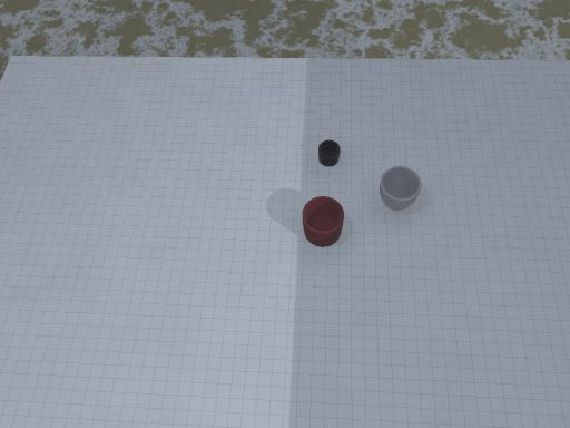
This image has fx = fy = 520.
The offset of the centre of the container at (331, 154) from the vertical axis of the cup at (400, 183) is 12.5 centimetres.
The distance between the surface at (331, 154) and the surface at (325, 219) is 11.4 centimetres.
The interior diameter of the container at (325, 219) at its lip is 5.2 centimetres.
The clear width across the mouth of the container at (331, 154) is 2.8 centimetres.
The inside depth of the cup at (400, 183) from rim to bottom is 4.5 centimetres.
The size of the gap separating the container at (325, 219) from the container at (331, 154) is 8.1 centimetres.
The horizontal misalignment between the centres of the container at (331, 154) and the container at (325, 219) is 12.7 centimetres.
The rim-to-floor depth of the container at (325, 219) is 4.7 centimetres.
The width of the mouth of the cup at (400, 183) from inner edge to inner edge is 5.1 centimetres.
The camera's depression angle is 62 degrees.
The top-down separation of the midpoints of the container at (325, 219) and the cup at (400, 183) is 12.1 centimetres.
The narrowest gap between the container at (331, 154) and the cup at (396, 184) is 8.0 centimetres.
